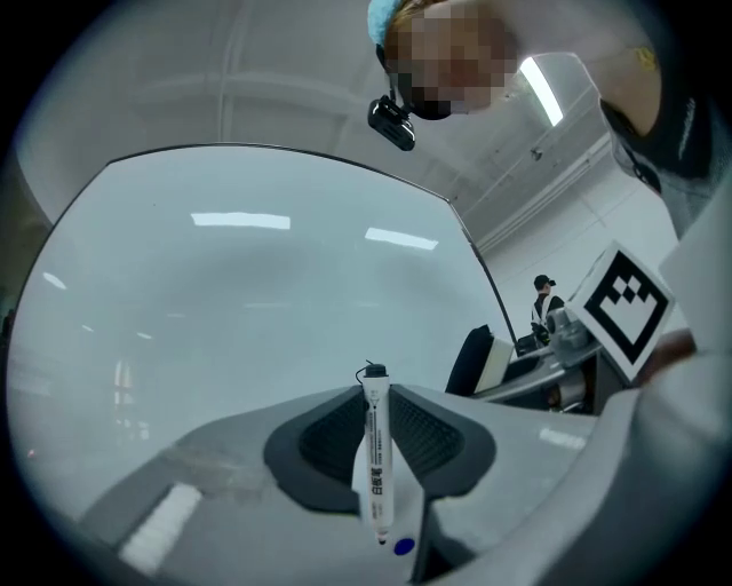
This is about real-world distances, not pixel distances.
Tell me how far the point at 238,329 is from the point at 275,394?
0.079 metres

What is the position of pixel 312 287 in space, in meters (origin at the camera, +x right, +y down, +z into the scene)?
(-0.070, -0.009, 0.214)

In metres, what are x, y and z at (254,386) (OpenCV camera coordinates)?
(-0.115, 0.093, 0.145)

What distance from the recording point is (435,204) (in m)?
0.470

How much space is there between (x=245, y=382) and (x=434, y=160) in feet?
5.977

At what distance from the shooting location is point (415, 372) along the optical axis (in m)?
0.226

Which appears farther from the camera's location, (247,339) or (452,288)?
(452,288)

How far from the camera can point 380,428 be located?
0.094 m

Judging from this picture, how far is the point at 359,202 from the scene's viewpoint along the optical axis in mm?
322

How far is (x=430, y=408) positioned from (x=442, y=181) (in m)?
1.912

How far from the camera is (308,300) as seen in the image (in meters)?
0.205

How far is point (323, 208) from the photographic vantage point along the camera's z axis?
10.84 inches

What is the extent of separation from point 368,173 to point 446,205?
0.287 meters

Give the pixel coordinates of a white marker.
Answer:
(375,451)

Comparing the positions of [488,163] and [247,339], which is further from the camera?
[488,163]

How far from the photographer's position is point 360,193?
1.102 ft

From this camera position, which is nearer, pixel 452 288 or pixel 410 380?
pixel 410 380

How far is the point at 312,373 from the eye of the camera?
174 mm
